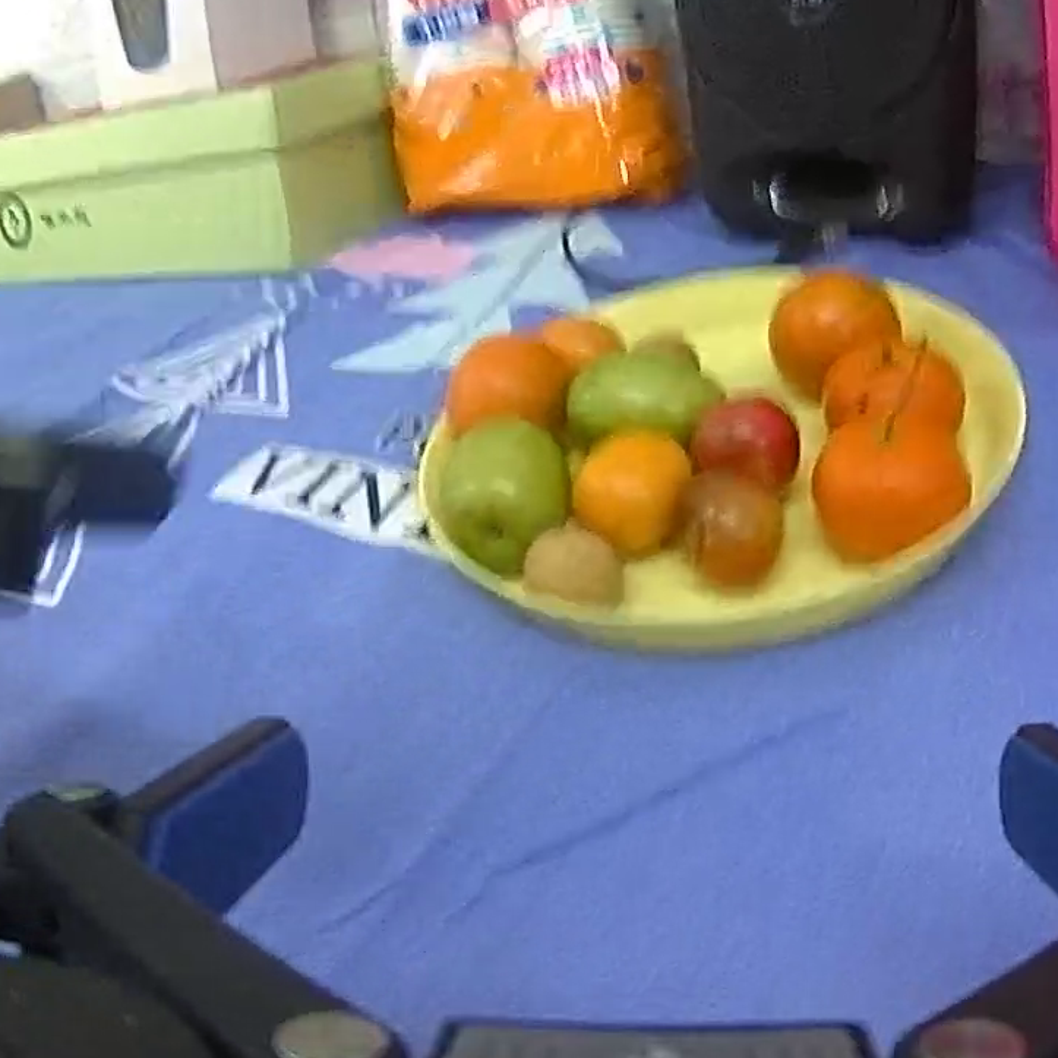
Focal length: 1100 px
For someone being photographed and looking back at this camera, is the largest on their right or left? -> left
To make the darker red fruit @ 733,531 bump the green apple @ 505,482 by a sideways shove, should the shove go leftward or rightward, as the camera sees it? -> leftward
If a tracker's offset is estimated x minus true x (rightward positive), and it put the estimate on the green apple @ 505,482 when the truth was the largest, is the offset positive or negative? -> negative
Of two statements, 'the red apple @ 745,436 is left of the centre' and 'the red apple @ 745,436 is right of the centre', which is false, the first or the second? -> the first
